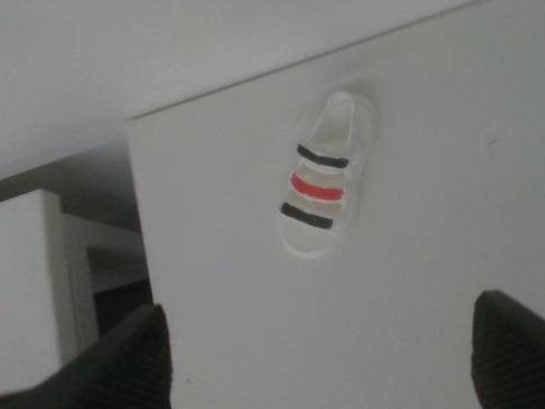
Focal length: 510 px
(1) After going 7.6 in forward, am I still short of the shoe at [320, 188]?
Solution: Yes.
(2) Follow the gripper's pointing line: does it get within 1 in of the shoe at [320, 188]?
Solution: No.
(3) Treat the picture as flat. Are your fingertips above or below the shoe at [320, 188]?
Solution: Below.
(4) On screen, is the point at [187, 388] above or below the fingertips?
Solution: Below.
